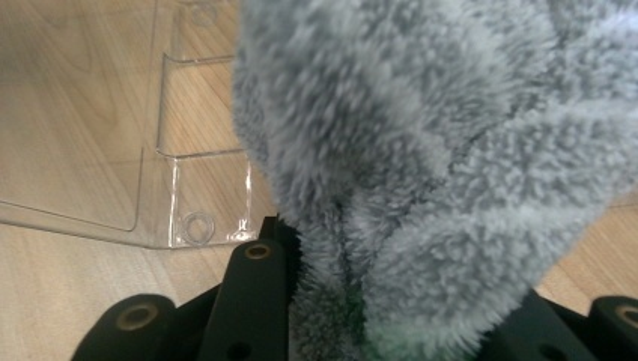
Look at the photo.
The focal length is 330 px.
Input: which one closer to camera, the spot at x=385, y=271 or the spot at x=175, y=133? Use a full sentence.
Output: In the comparison between the spot at x=385, y=271 and the spot at x=175, y=133, the closer to the camera is the spot at x=385, y=271.
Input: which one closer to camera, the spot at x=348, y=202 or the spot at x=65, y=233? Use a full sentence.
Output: In the comparison between the spot at x=348, y=202 and the spot at x=65, y=233, the closer to the camera is the spot at x=348, y=202.
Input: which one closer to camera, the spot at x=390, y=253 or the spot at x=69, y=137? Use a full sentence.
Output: In the comparison between the spot at x=390, y=253 and the spot at x=69, y=137, the closer to the camera is the spot at x=390, y=253.
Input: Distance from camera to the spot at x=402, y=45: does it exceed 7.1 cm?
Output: no
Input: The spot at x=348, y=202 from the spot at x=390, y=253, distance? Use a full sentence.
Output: A straight line from the spot at x=348, y=202 to the spot at x=390, y=253 would be 1.4 cm long.
